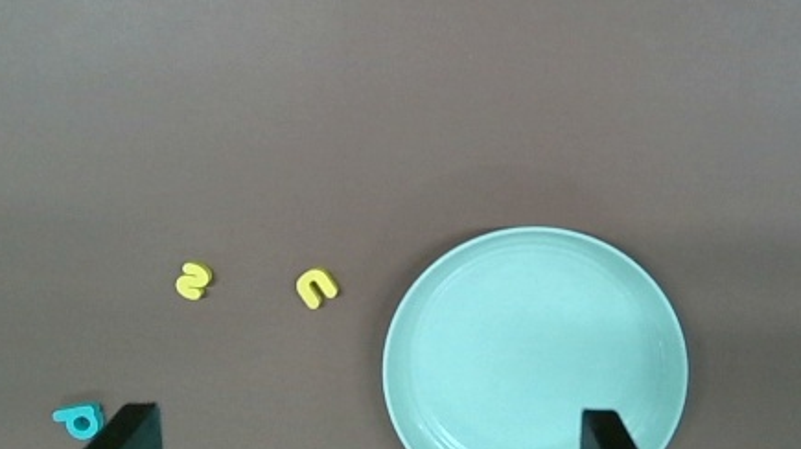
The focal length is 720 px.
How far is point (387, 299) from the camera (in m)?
0.489
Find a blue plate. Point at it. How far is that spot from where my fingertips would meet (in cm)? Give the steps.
Where the fingertips would meet: pixel (377, 424), depth ≈ 16.4 cm
Blue plate: pixel (533, 326), depth ≈ 47.9 cm
Ahead = object depth − fingertip depth = 47.9 − 16.4 = 31.5 cm
Right of the fingertips ≈ 8.4 cm
Down from the fingertips ≈ 4.9 cm
Straight-line distance = √(ahead² + right² + down²) = √(31.5² + 8.4² + 4.9²) = 33.0 cm
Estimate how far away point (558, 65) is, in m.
0.465
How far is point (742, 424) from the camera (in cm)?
48.4
